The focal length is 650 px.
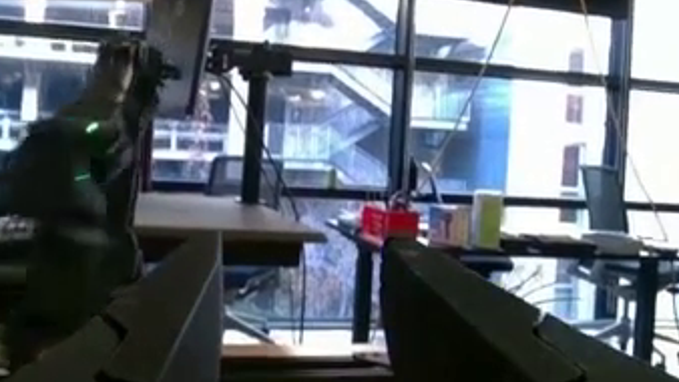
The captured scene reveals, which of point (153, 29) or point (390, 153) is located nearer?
point (153, 29)

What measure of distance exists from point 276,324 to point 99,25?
5.911ft

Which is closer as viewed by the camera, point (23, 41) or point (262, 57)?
point (262, 57)

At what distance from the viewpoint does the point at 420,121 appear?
12.746 ft

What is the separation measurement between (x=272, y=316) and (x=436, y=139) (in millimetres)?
1428

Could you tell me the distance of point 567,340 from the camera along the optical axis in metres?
0.074

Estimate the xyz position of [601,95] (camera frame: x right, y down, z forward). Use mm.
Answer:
(1607, -604, 4280)

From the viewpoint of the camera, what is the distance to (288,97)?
3.606 meters

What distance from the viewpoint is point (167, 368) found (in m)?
0.064

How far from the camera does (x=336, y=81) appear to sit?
3694 millimetres

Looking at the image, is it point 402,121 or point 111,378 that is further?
point 402,121

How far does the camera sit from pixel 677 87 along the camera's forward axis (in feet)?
14.392

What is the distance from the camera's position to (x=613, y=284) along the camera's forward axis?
12.464ft

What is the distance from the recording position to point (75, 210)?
466 mm

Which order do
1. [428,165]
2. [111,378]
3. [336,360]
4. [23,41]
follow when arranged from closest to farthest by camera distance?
[111,378] < [336,360] < [23,41] < [428,165]

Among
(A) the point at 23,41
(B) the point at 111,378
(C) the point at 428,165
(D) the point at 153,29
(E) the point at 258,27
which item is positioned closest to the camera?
(B) the point at 111,378

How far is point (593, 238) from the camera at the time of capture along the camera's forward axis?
3.402 meters

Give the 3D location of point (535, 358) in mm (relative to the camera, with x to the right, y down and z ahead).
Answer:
(19, 16, 68)

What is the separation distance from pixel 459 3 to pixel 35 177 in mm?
3739

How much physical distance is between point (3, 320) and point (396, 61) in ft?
11.414

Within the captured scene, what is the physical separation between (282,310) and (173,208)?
6.843ft

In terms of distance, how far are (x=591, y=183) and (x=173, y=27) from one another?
130.88 inches

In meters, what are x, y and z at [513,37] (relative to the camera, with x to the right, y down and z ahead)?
(1.029, -0.932, 4.050)
